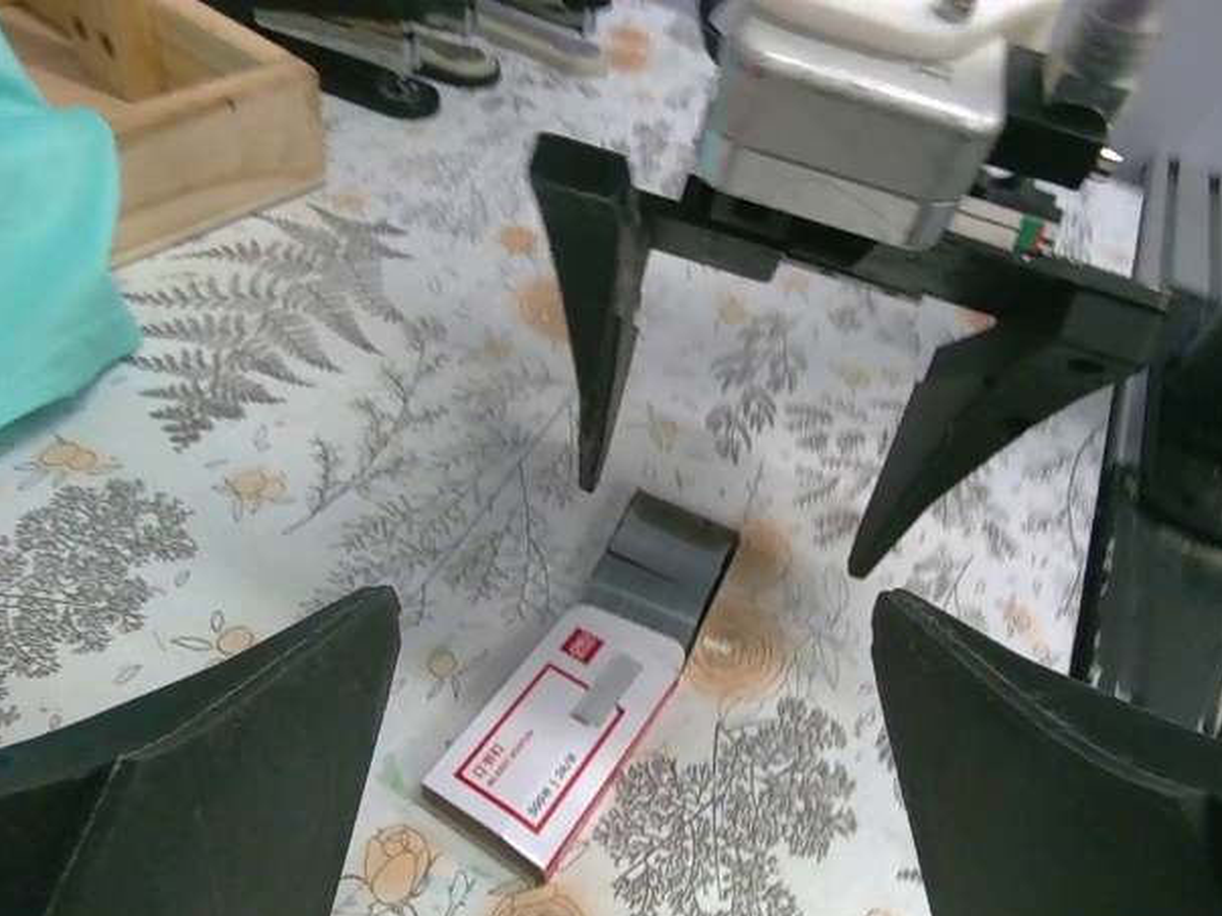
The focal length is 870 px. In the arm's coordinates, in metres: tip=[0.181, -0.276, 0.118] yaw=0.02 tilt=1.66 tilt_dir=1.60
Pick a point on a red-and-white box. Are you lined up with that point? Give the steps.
Red-and-white box: at (523, 771)
Going straight down, the gripper lands at: (571, 840)
Offset right in the picture: about -0.014 m
Offset up in the picture: about 0.016 m
Picture right, in the arm's axes = (cos(yaw), sin(yaw)) = (cos(0.02), sin(0.02)) = (1.000, 0.020)
Picture up, in the arm's axes = (-sin(yaw), cos(yaw)) = (-0.020, 1.000)
Move = offset right * picture right + offset up * picture up = -0.014 * (1.000, 0.020) + 0.016 * (-0.020, 1.000) = (-0.014, 0.016) m
Target = tip + move = (0.181, -0.276) + (-0.014, 0.016) = (0.167, -0.260) m
Length of the move = sqrt((-0.014)^2 + 0.016^2) = 0.021 m
Lined up (within 0.02 m)? 0.021 >= 0.02, so no
